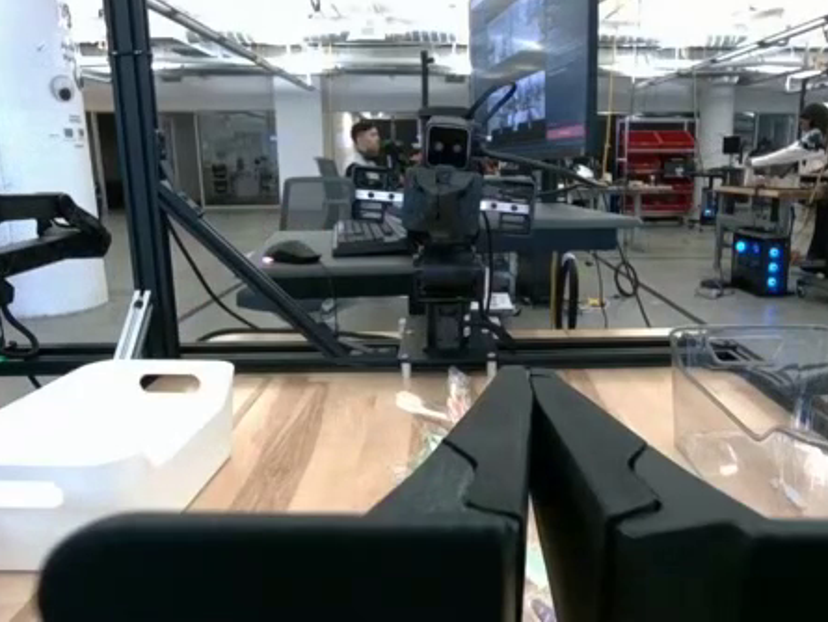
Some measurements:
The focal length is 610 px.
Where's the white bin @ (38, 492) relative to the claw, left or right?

Left

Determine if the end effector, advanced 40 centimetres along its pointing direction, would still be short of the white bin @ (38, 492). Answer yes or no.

No

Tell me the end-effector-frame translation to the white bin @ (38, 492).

Left 28.5 centimetres, down 19.7 centimetres, forward 21.2 centimetres

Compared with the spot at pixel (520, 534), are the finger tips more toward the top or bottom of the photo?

Top

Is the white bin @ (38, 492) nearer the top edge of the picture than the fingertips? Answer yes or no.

No

